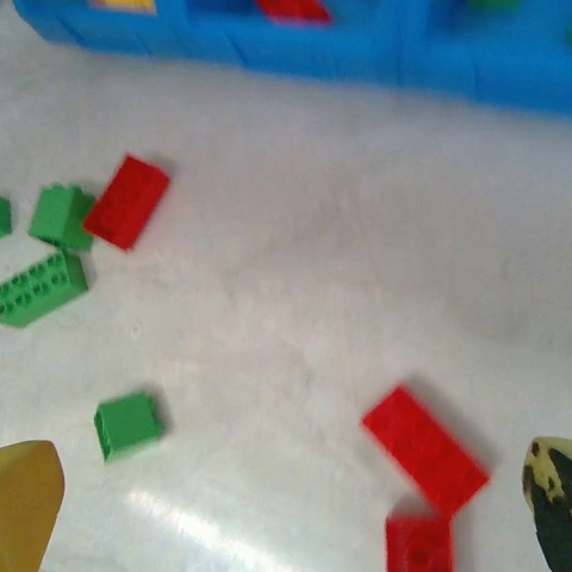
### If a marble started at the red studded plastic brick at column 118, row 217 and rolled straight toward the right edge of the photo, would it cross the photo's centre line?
yes

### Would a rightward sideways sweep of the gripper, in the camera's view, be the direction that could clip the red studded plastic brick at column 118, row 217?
no

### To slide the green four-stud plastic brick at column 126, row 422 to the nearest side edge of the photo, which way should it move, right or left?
left

